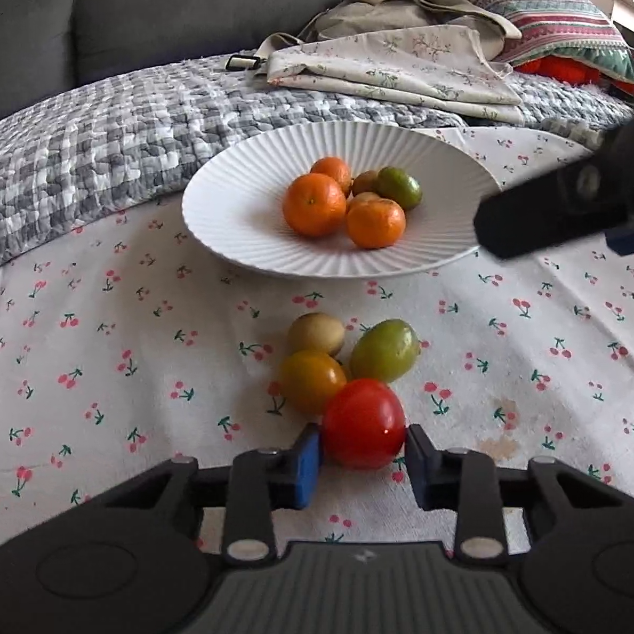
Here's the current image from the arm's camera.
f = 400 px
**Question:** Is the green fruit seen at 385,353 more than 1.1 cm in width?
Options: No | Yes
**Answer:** Yes

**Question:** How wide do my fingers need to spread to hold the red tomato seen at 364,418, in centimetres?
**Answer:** 3.1 cm

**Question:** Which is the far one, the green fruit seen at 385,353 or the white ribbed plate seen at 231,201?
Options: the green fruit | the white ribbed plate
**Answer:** the white ribbed plate

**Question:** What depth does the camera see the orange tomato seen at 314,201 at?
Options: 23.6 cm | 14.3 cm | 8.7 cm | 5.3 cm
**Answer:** 23.6 cm

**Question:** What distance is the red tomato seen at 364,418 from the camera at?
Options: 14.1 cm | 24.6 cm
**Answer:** 14.1 cm

